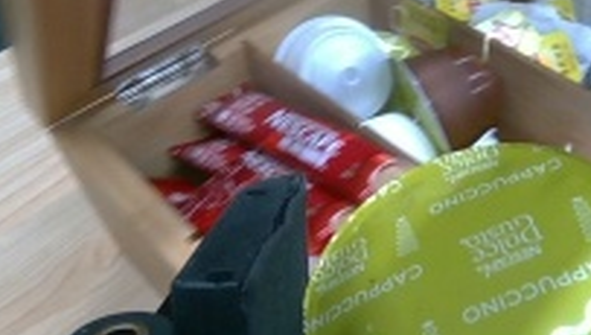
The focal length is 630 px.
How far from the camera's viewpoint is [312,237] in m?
0.197

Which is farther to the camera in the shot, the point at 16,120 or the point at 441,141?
the point at 16,120

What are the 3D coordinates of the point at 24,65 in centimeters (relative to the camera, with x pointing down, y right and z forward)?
(-2.7, -7.2, 18.5)

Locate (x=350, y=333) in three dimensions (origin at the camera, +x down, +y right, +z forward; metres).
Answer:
(0.021, 0.007, 0.078)

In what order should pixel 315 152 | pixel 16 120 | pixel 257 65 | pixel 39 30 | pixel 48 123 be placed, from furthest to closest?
pixel 16 120 > pixel 257 65 > pixel 48 123 > pixel 315 152 > pixel 39 30

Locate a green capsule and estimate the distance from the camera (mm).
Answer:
(481,301), 69 mm

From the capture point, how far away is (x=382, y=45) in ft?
0.904

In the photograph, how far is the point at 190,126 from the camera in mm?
264

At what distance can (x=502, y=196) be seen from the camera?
7.8 centimetres

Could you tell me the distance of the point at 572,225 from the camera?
71 mm

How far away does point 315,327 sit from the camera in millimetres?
83

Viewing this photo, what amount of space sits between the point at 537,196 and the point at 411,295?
2.0cm

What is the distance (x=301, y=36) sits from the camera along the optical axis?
0.878 feet

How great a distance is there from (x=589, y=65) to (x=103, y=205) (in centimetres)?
20.3

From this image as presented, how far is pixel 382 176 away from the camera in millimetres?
199

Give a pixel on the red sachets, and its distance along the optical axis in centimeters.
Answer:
(283, 147), 22.8 centimeters

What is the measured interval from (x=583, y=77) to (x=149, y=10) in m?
0.174

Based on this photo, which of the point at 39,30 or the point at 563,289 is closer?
the point at 563,289

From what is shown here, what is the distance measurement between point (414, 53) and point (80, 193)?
17.3cm
